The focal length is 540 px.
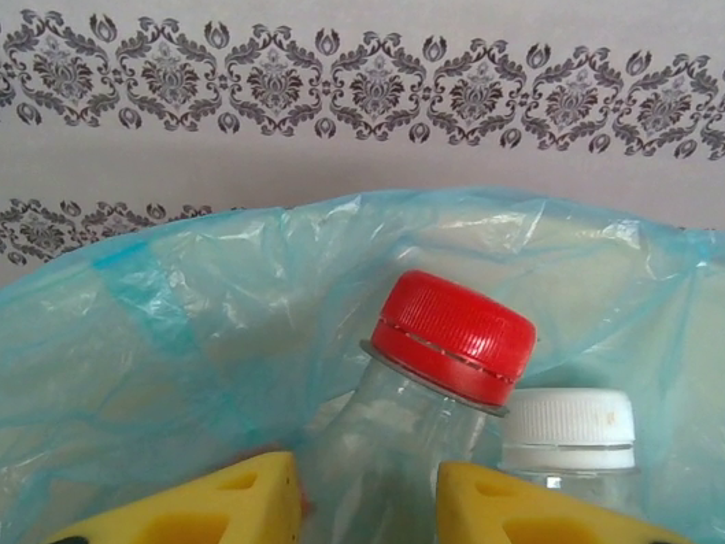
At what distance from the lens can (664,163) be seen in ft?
1.200

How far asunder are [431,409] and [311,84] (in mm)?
261

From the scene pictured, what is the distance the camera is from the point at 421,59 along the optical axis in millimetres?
308

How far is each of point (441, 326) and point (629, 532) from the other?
4.4 cm

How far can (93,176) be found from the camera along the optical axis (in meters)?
0.365

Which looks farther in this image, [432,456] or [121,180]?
[121,180]

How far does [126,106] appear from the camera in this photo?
0.325m

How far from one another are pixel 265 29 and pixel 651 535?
0.966 ft

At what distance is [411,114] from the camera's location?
0.335m

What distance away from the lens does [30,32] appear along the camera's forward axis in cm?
29.0

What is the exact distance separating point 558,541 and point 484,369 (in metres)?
0.032

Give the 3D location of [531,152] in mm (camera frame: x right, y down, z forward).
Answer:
(112, -79, 358)

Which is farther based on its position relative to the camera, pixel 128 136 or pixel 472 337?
pixel 128 136

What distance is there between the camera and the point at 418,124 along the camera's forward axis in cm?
34.0

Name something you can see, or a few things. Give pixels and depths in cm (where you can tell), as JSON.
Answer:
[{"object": "red cap", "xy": [454, 339], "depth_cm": 9.6}, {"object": "turquoise liner", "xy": [141, 328]}, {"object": "white-capped bottle", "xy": [568, 429], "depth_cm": 11.7}]

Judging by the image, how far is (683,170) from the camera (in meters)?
0.370

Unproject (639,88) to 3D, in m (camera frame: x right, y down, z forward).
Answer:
(0.166, -0.110, 0.324)

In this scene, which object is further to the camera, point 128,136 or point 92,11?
point 128,136
